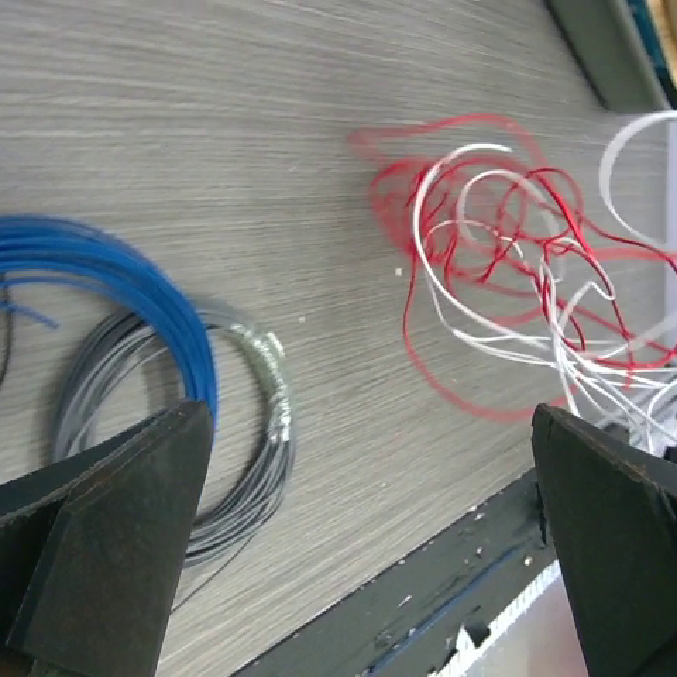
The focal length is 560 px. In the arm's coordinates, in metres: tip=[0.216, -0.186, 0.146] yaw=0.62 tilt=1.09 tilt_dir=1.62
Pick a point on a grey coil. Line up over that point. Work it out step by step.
Grey coil: pixel (120, 344)
Going straight down, the gripper lands at: (155, 374)
Error right in the image ≈ -0.018 m
Error up in the image ≈ 0.014 m
Image right, in the arm's axes = (cos(yaw), sin(yaw)) = (cos(0.62), sin(0.62)) = (0.814, 0.581)
Image up, in the arm's axes = (-sin(yaw), cos(yaw)) = (-0.581, 0.814)
Move = error right × image right + error up × image up = -0.018 × (0.814, 0.581) + 0.014 × (-0.581, 0.814) = (-0.023, 0.001) m
New position = tip + move = (0.216, -0.186) + (-0.023, 0.001) = (0.193, -0.185) m
Distance to move = √((-0.023)² + 0.001²) = 0.023 m
Lined up before the move (within 0.02 m)? 0.023 ≥ 0.02, so no
